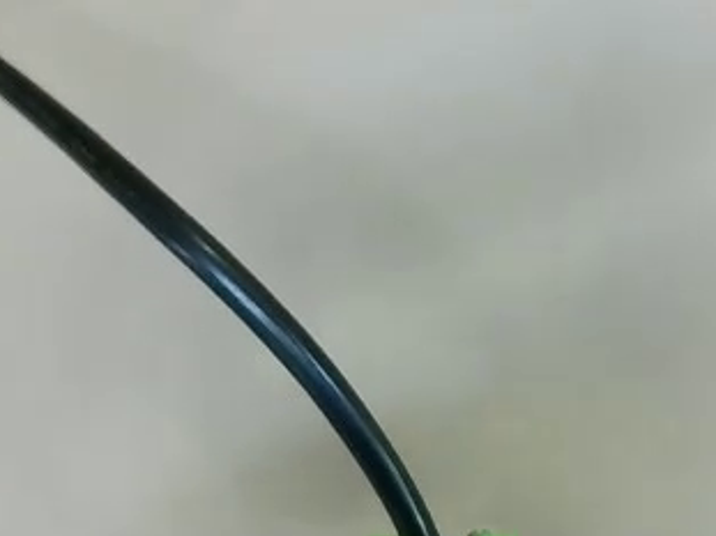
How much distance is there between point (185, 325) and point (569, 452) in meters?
0.115

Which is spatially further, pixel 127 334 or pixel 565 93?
pixel 127 334

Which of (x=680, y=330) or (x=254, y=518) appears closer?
(x=680, y=330)

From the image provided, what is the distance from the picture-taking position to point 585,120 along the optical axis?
21.3 centimetres

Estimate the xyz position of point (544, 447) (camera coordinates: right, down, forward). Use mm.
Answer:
(53, 50, 228)

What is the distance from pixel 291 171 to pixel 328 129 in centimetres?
1.5

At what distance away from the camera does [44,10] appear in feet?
0.723

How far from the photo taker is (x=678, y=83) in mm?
209

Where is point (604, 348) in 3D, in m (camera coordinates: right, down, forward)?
(0.068, 0.022, 0.222)

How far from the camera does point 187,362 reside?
234 mm

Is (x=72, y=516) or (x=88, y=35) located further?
(x=72, y=516)

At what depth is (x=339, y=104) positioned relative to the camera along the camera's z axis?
8.58 inches

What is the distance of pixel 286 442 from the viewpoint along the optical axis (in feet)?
0.771

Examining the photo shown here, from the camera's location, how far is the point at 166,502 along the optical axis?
9.52 inches

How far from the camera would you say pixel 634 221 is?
0.216 meters

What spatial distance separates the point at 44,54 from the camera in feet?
0.730

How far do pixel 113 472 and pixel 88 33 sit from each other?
12.9cm

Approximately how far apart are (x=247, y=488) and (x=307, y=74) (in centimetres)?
11.9

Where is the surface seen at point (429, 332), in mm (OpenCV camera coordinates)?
(19, 17, 226)

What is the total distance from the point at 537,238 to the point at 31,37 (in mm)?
153
